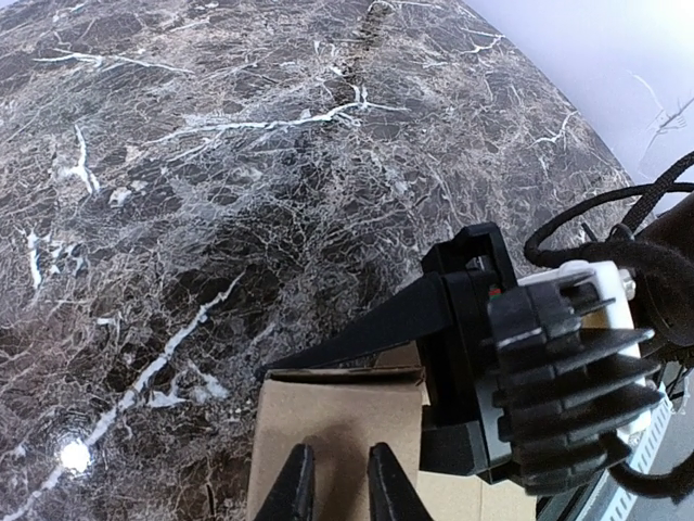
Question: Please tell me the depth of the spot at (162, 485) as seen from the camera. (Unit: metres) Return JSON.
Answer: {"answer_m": 0.154}

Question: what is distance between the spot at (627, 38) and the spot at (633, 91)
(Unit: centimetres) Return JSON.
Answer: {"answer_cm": 8.9}

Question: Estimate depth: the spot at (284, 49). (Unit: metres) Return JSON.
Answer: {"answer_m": 0.312}

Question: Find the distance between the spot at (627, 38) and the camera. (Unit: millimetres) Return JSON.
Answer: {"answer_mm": 392}

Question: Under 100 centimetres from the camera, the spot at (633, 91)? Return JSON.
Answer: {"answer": true}

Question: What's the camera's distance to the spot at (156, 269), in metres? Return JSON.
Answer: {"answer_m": 0.200}

